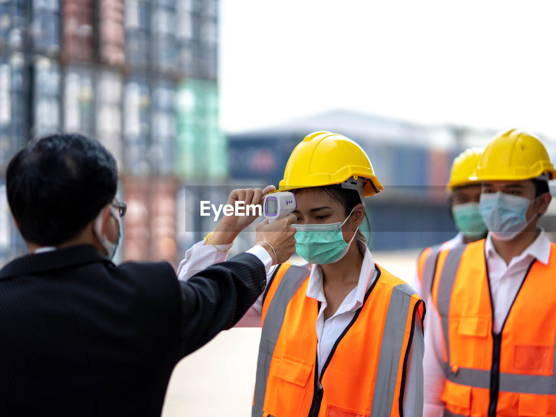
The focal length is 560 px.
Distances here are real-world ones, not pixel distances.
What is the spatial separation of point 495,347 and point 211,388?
196 inches

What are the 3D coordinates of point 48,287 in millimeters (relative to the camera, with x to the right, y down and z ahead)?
(-551, 190, 1357)

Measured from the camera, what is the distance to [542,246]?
268cm

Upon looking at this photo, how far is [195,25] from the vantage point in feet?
53.4

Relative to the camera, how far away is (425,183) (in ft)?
92.8

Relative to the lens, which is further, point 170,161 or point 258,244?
point 170,161

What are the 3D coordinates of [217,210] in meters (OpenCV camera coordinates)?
(-0.22, 0.01, 2.05)

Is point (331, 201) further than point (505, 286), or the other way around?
point (505, 286)

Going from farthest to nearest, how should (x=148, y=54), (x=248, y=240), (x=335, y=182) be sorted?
(x=148, y=54)
(x=248, y=240)
(x=335, y=182)

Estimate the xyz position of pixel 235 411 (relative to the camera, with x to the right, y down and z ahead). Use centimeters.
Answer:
(-45, 216, 601)

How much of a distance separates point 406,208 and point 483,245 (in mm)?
26361

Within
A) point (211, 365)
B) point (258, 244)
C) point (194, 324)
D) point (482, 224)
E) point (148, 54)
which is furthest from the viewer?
point (148, 54)

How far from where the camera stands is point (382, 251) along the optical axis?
2608 cm

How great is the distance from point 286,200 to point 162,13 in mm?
14896

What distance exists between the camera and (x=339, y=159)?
2.22m

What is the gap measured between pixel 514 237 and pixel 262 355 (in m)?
1.47

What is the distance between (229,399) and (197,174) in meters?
10.4

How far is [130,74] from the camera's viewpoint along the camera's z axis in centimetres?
1482

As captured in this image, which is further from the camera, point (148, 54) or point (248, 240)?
point (148, 54)

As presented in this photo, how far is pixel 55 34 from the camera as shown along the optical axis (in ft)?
44.2

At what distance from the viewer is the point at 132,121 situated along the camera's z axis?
14547 millimetres

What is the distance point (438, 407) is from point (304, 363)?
1.03 meters

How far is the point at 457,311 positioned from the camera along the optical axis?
2.75 m
